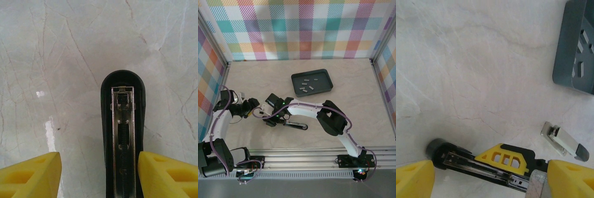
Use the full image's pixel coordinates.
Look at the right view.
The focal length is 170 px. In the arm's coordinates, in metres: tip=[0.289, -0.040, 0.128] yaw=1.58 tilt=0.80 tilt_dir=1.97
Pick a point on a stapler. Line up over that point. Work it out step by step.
Stapler: at (470, 163)
Spot straight below the gripper: (414, 125)
Offset right in the image ~ 0.048 m
Offset up in the image ~ -0.048 m
Image right, in the arm's axes = (cos(yaw), sin(yaw)) = (cos(1.58), sin(1.58)) = (-0.009, 1.000)
Image up, in the arm's axes = (-sin(yaw), cos(yaw)) = (-1.000, -0.009)
Move = offset right * image right + offset up * image up = 0.048 * (-0.009, 1.000) + (-0.048) * (-1.000, -0.009) = (0.048, 0.048) m
Target = tip + move = (0.289, -0.040) + (0.048, 0.048) = (0.337, 0.008) m
Length of the move = sqrt(0.048**2 + 0.048**2) = 0.068 m
Lined up before the move (within 0.02 m)? 0.068 >= 0.02, so no
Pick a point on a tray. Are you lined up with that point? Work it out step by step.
Tray: at (569, 52)
Spot straight below the gripper: (414, 125)
Offset right in the image ~ 0.275 m
Offset up in the image ~ 0.089 m
Image right, in the arm's axes = (cos(yaw), sin(yaw)) = (cos(1.58), sin(1.58)) = (-0.009, 1.000)
Image up, in the arm's axes = (-sin(yaw), cos(yaw)) = (-1.000, -0.009)
Move = offset right * image right + offset up * image up = 0.275 * (-0.009, 1.000) + 0.089 * (-1.000, -0.009) = (-0.091, 0.274) m
Target = tip + move = (0.289, -0.040) + (-0.091, 0.274) = (0.198, 0.234) m
Length of the move = sqrt((-0.091)**2 + 0.274**2) = 0.289 m
Lined up (within 0.02 m)? 0.289 >= 0.02, so no
